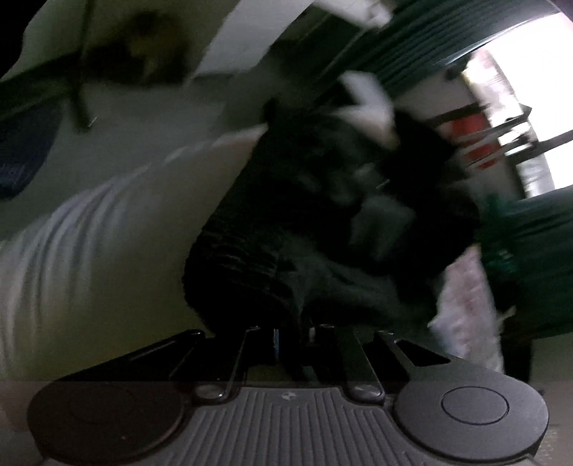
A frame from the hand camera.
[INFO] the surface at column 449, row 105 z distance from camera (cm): 144
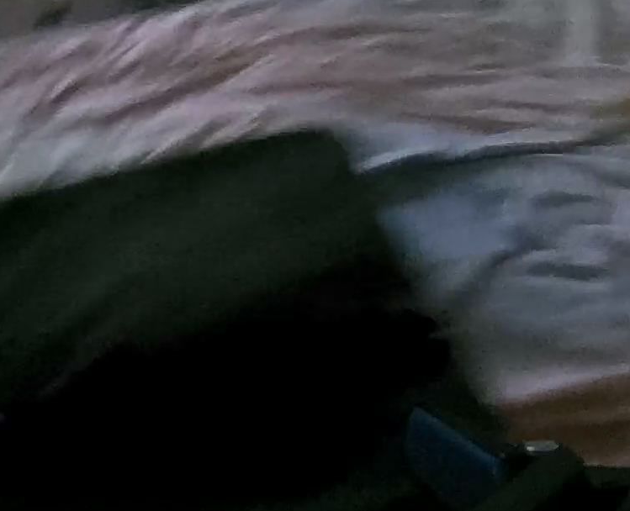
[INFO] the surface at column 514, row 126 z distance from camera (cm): 40
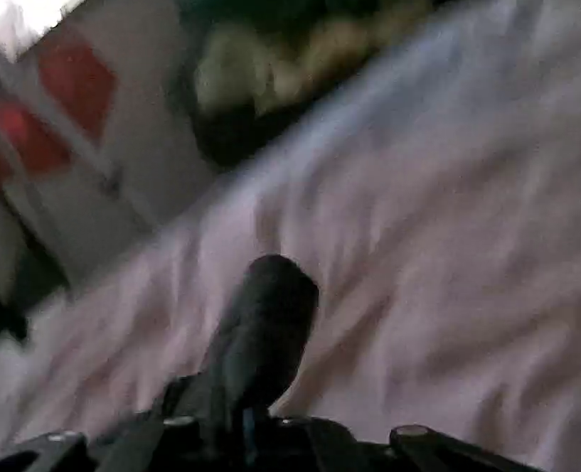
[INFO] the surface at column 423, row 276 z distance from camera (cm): 26
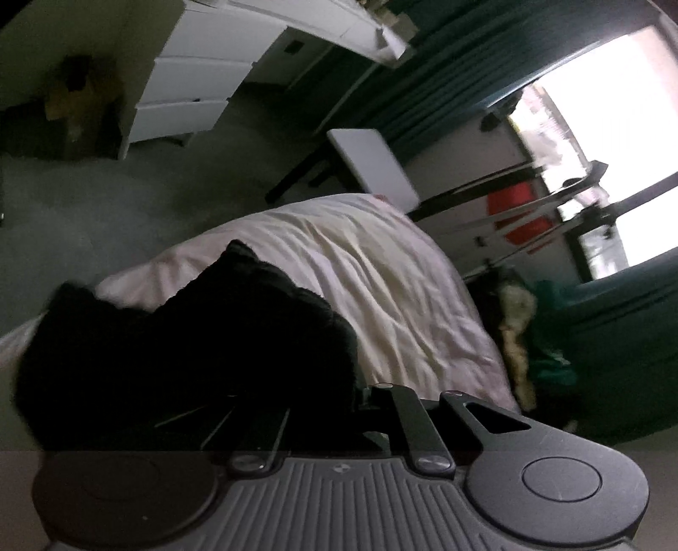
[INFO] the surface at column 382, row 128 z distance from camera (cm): 157
